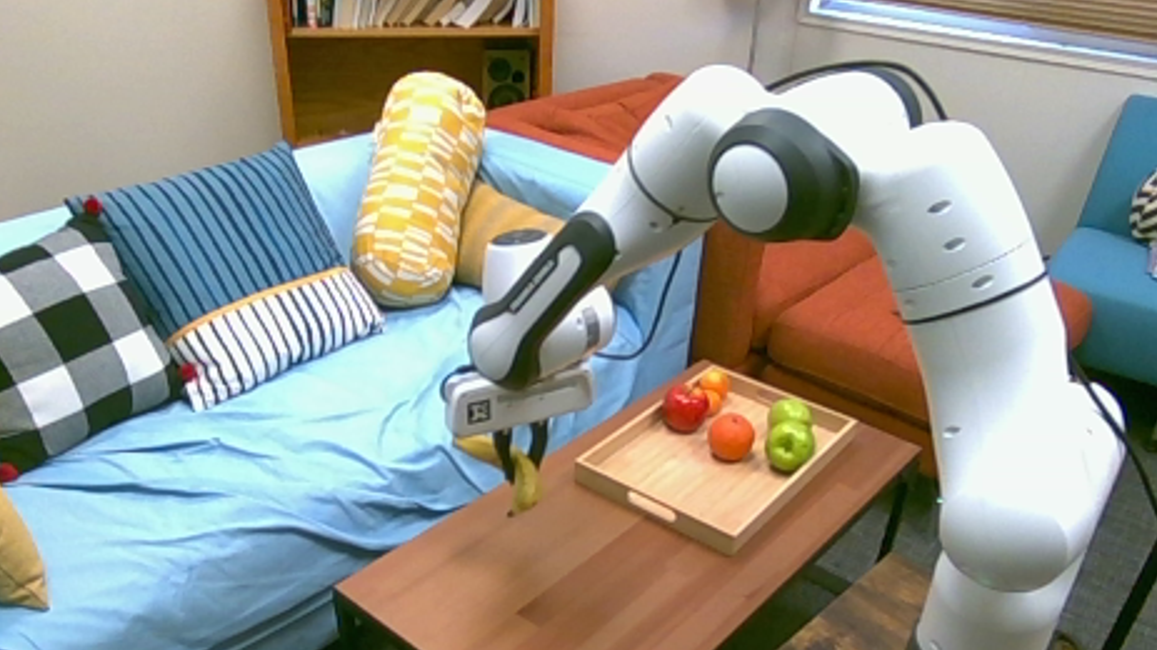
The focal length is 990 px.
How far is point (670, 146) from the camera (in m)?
0.889
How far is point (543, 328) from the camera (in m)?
1.028
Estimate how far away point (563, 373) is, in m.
1.262
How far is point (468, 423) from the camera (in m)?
1.258
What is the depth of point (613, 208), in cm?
94.5
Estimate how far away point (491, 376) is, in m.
1.096
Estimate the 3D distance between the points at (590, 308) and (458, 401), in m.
0.220
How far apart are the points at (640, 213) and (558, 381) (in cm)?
37.5
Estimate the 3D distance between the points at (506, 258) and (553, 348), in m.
0.138
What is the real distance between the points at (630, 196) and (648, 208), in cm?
2.1
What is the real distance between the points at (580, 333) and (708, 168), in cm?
27.2
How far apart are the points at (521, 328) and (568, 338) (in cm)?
7.2
